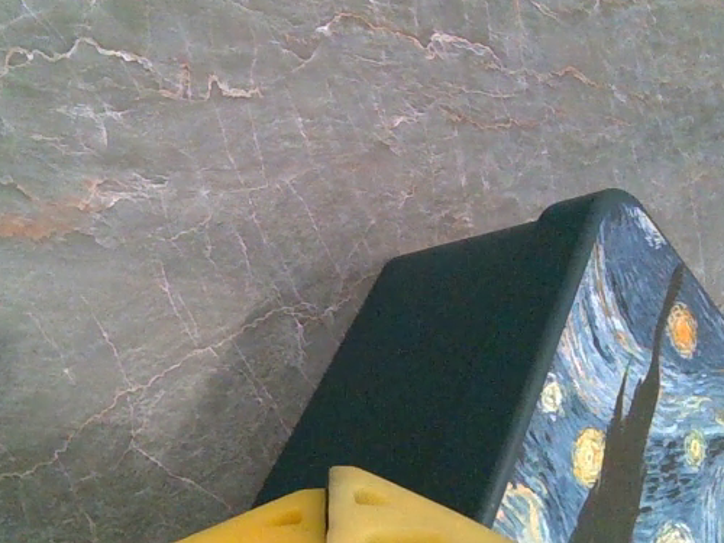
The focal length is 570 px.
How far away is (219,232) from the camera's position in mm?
152

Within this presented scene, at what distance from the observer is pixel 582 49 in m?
0.28

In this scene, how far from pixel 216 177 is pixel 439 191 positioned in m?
0.09

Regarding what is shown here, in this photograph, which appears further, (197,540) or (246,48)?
(246,48)

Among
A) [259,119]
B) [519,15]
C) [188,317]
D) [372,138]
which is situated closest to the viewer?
[188,317]

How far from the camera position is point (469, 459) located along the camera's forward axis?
0.10 metres

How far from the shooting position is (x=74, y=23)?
0.14 meters

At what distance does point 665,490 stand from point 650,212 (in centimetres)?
20.6

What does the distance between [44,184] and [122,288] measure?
30mm

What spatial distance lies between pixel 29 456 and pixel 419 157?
0.15 m

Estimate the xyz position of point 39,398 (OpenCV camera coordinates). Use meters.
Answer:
(-0.071, 0.028, 0.119)

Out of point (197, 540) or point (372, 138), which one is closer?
point (197, 540)

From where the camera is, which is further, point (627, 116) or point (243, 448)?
point (627, 116)

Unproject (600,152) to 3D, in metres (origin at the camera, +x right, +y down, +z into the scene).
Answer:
(0.111, -0.055, 0.276)

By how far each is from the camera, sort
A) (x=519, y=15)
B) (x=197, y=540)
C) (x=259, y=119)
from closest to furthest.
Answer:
(x=197, y=540)
(x=259, y=119)
(x=519, y=15)

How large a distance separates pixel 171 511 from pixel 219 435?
0.02 meters

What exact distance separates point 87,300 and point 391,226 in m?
0.10

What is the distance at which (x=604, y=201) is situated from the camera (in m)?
0.13

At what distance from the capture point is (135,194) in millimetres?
139

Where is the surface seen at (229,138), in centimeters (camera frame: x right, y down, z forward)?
(-3.7, -3.7, 15.8)

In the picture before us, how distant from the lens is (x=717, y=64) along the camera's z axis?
37.6 cm

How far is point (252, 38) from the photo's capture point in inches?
6.59

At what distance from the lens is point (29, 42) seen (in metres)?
0.13
